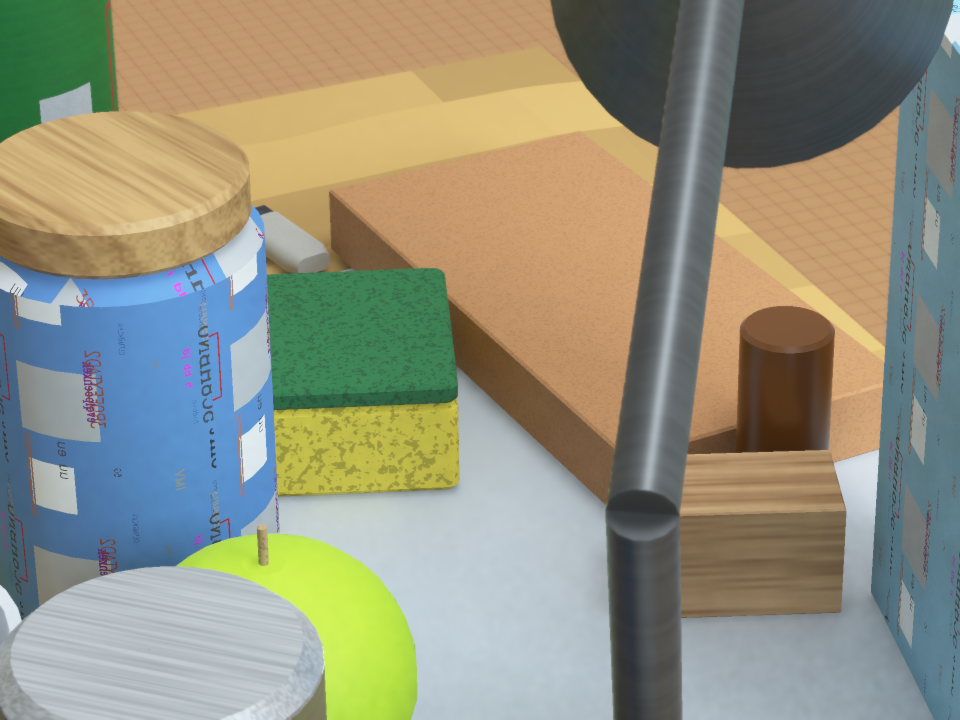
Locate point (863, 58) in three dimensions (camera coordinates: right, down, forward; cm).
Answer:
(8.1, -6.4, 66.6)

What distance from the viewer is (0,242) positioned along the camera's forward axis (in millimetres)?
780

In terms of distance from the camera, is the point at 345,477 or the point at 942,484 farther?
the point at 345,477

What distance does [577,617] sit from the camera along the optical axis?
0.853 metres

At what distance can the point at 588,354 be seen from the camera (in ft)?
3.063

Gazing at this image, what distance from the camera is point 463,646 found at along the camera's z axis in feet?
2.761

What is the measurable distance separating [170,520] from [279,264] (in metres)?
0.241

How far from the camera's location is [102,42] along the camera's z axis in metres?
0.992

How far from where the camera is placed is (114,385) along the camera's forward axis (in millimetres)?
784

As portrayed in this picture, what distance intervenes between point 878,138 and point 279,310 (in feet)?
5.995

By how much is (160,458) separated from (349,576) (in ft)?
0.220

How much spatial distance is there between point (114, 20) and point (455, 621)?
2.159 metres

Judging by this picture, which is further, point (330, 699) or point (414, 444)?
point (414, 444)

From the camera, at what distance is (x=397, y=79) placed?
116.9cm

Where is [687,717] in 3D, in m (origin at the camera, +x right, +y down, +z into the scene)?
(0.053, 0.092, 0.813)

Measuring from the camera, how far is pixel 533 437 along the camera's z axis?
3.067 ft

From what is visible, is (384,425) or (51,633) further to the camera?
(384,425)
